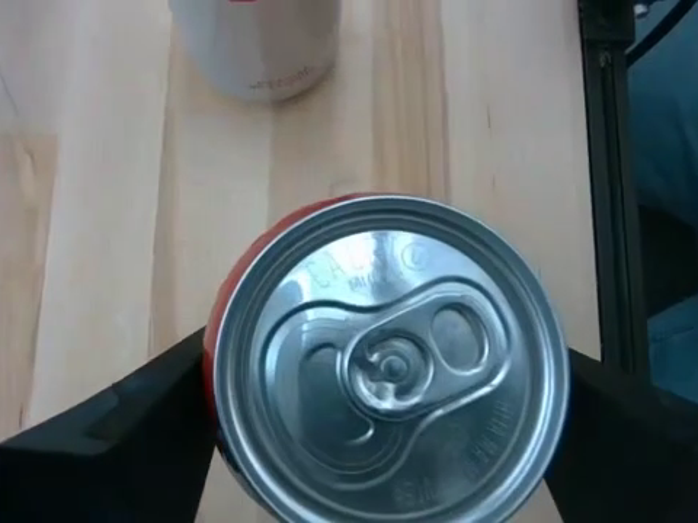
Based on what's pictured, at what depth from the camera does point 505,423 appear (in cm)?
8.1

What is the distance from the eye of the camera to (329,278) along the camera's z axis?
3.29 inches

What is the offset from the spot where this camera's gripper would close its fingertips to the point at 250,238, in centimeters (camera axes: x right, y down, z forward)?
(-4.6, -2.9, 8.5)

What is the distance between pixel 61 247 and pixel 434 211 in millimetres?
167

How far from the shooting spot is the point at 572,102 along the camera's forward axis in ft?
0.721

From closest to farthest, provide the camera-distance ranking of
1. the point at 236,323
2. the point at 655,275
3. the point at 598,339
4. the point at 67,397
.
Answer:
the point at 236,323
the point at 67,397
the point at 598,339
the point at 655,275

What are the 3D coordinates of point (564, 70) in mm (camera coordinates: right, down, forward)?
(99, -88, 222)

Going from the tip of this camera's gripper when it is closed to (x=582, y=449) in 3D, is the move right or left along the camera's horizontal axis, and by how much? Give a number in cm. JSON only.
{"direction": "right", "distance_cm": 3.4}

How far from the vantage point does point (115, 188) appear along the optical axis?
7.57 inches

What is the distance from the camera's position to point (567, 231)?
210mm

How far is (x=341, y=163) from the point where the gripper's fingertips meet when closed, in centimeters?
11.4

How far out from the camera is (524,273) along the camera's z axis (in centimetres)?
8.6

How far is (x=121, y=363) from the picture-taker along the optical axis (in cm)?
18.3

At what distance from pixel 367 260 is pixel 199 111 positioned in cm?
14.9

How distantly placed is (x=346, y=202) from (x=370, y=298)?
1.8 cm

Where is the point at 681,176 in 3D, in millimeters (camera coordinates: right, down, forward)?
(273, -70, 399)

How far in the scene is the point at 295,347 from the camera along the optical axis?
3.17 inches

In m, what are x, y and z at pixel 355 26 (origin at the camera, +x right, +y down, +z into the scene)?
(0.003, -0.107, 0.214)

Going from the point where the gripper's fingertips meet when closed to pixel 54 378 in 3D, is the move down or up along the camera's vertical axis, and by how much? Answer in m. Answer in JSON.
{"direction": "down", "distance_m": 0.026}

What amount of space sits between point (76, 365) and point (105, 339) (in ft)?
0.049

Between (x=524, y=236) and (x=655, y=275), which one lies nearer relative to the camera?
(x=524, y=236)

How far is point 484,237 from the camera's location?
0.283ft

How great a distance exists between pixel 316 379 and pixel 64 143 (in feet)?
0.576

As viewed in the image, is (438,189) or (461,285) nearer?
(461,285)

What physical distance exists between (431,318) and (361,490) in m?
0.031

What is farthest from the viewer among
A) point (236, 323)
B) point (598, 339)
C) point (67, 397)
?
point (598, 339)
